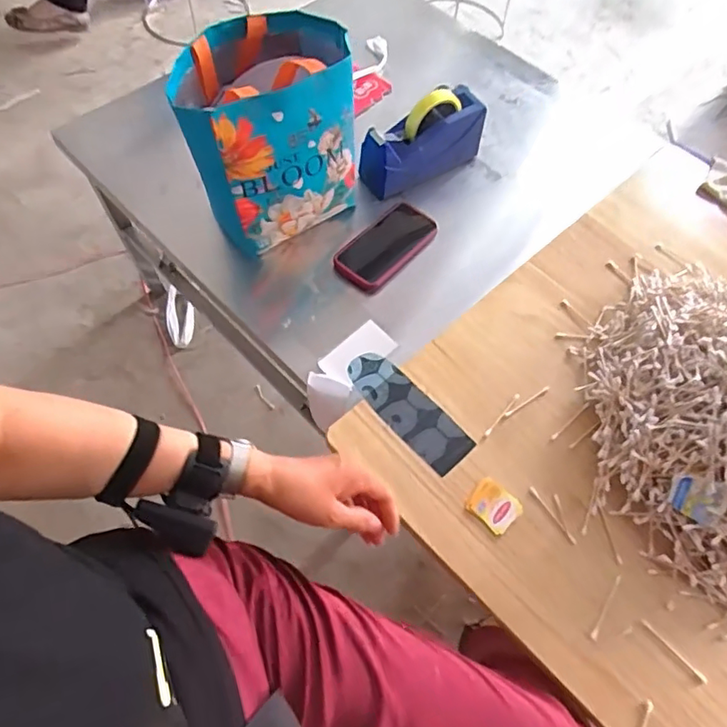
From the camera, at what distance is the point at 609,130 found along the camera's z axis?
6.152 feet

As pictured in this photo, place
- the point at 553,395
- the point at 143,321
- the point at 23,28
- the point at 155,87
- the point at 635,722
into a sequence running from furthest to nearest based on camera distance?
1. the point at 23,28
2. the point at 143,321
3. the point at 155,87
4. the point at 553,395
5. the point at 635,722

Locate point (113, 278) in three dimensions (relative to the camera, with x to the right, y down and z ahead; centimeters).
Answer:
(-65.1, -22.1, 143.5)

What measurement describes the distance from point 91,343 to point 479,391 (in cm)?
107.6

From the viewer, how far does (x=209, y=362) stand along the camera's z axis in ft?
4.37

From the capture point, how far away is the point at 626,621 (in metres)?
0.57

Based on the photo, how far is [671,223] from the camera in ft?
2.81

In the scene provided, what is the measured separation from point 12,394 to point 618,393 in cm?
60.0

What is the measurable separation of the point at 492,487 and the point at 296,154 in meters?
0.50

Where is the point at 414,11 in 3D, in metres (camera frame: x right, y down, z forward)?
(0.112, -0.771, 1.205)

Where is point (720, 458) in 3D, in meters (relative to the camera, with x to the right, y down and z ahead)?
(0.367, 0.097, 0.564)

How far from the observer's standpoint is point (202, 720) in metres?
0.35

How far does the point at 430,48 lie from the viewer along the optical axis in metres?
1.14

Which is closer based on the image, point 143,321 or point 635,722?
point 635,722

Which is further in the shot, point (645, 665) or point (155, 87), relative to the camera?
point (155, 87)

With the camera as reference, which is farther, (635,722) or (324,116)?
(324,116)

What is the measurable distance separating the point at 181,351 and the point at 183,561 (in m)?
0.94

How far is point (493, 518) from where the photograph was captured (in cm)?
60.4

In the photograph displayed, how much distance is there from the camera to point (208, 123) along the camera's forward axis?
0.65 meters

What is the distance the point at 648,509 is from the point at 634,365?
16.2cm

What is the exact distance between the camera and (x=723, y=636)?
567 millimetres

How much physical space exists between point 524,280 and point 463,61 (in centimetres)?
60.7

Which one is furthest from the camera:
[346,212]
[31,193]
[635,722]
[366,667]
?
[31,193]
